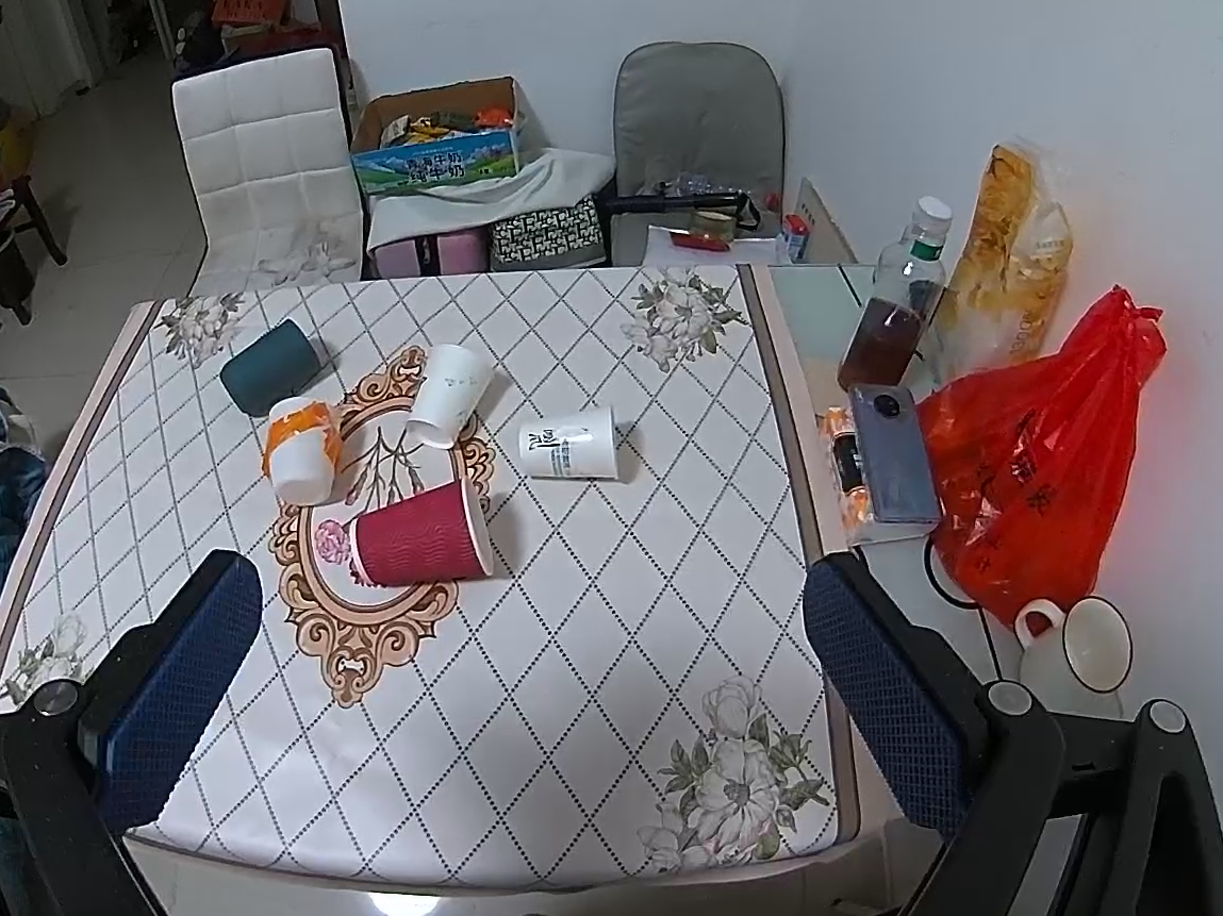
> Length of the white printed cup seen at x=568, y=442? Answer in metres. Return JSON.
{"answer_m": 0.095}
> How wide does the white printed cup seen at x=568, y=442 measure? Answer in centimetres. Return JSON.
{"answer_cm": 6.1}
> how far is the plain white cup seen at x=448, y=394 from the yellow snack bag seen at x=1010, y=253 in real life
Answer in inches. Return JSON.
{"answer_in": 23.0}
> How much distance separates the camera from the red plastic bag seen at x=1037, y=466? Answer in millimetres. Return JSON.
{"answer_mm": 437}
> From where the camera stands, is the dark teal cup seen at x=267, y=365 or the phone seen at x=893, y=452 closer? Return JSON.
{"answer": "phone"}
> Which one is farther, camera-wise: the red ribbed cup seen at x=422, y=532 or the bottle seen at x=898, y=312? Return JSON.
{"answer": "bottle"}
